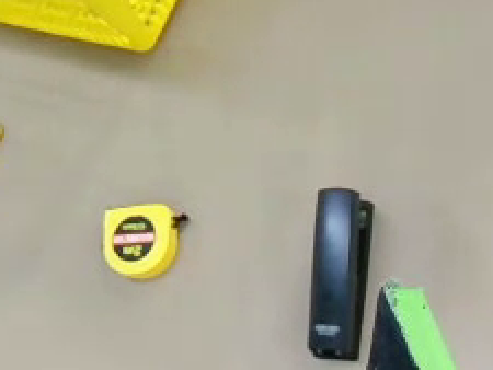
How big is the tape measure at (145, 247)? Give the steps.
Physical span ≈ 5.8 cm
Edge pixels: (145, 206), (145, 279)
Span in the image = 279 - 206 = 73 px
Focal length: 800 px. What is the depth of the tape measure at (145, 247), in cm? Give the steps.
Distance from the camera = focal length × physical span / span in the image = 800 × 5.8 / 73 = 63.6 cm
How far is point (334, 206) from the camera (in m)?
0.527
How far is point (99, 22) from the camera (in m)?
0.692
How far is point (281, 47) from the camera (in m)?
0.683
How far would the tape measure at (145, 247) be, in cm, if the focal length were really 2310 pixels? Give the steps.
Distance from the camera = focal length × physical span / span in the image = 2310 × 5.8 / 73 = 183.5 cm
